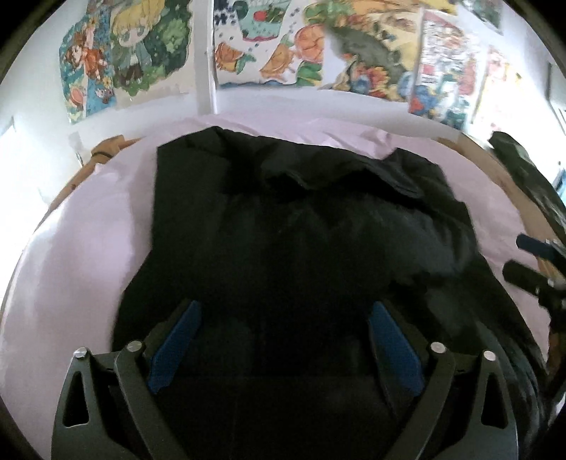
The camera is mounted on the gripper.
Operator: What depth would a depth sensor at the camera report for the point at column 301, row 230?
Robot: 21.1 centimeters.
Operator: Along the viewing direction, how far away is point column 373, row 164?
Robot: 24.8 centimeters.
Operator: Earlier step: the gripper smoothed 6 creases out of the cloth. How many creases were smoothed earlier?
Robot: The gripper smoothed 6 creases earlier.
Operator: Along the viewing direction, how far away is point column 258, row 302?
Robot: 16.9 centimeters.
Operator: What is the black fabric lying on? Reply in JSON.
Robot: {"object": "black fabric", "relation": "on", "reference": "pale pinkish-purple sheet"}
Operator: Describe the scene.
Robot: A dark piece of fabric, possibly a garment, is spread out on a pale pinkish-purple surface that looks like a bed. Colourful illustrated pictures hang on the white wall behind it. Dark gripper parts with blue pads reach in from the bottom of the view.
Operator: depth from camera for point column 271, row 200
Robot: 23.9 centimeters.
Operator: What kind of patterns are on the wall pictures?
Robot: They show colourful cartoon-like illustrations, including figures with blond and reddish hair.
